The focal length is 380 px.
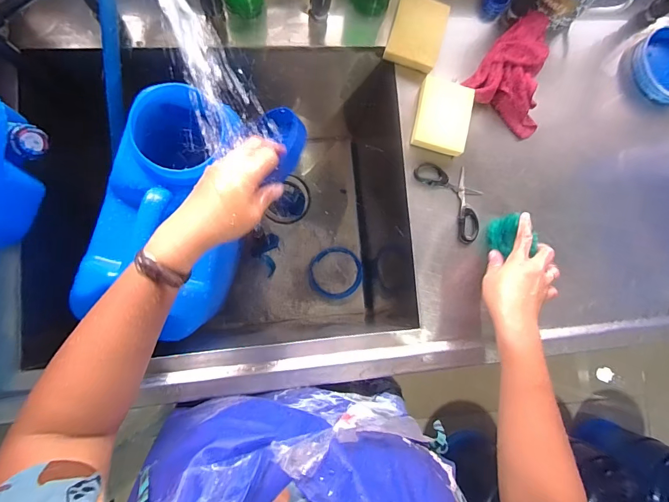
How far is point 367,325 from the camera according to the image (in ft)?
2.82

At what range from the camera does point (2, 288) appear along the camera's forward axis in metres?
0.49

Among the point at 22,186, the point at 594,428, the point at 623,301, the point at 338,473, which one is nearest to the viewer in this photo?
the point at 338,473

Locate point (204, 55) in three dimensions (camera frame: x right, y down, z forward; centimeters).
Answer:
(-9.2, -13.9, 27.2)

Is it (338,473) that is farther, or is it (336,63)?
(336,63)

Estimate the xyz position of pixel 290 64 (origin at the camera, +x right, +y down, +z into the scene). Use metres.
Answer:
(-0.109, -0.463, 0.948)

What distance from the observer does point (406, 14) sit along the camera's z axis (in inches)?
22.09

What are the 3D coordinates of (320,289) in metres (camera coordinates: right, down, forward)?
(-0.033, 0.089, 0.875)

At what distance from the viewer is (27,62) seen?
0.53 meters

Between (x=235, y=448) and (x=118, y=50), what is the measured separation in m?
0.54

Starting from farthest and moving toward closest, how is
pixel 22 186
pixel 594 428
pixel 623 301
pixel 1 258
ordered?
pixel 594 428 > pixel 623 301 > pixel 1 258 > pixel 22 186

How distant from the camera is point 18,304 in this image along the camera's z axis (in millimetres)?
486

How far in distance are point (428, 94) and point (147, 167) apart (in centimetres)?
39.7

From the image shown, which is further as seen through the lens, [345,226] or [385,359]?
[345,226]

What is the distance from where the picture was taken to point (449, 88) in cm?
54.9

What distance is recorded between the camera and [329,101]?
878 mm

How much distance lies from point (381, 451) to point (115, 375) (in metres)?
0.24

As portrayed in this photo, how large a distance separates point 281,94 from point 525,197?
2.200ft

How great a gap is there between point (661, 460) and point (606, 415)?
1.092 feet

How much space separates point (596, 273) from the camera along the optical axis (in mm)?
596

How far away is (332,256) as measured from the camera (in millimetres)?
885

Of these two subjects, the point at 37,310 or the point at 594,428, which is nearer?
the point at 37,310

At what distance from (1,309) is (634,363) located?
1988mm
